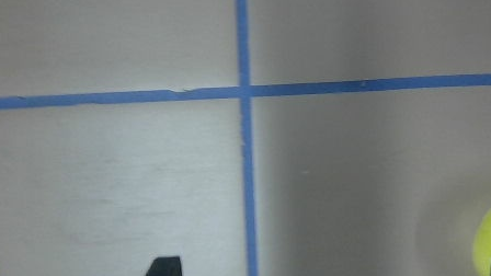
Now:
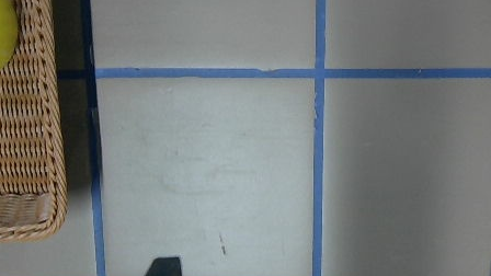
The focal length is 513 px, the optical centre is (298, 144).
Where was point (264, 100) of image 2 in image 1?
[180, 126]
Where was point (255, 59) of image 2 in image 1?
[166, 79]
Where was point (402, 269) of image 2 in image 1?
out of view
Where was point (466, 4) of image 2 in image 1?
[411, 3]
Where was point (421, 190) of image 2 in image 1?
[373, 222]
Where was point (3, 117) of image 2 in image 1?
out of view
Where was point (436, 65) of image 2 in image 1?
[381, 75]
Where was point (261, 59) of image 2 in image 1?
[172, 78]
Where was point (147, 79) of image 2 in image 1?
[34, 109]
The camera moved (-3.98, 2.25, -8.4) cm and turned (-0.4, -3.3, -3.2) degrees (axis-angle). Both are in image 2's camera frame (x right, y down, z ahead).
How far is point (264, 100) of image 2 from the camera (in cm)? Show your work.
In image 1: (180, 126)
Lens distortion: small
Corrected for the turn = (180, 126) rotated by (0.4, 3.3, 3.2) degrees = (212, 117)
Shift in x = 212 - 264 = -52 px
Pixels from centre = 212 - 298 = -86 px
Depth = (focal length × move right - pixels from centre × move ahead) / shift = (513 × (-3.98) - (-86) × (-8.4)) / (-52) = (-2041.74 - 722.4) / (-52) = -2764.14 / (-52) = 53.2 cm
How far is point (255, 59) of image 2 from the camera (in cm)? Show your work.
In image 1: (166, 79)
Lens distortion: small
Corrected for the turn = (166, 79) rotated by (0.4, 3.3, 3.2) degrees = (201, 70)
Shift in x = 201 - 255 = -54 px
Pixels from centre = 201 - 298 = -97 px
Depth = (focal length × move right - pixels from centre × move ahead) / shift = (513 × (-3.98) - (-97) × (-8.4)) / (-54) = (-2041.74 - 814.8) / (-54) = -2856.54 / (-54) = 52.9 cm
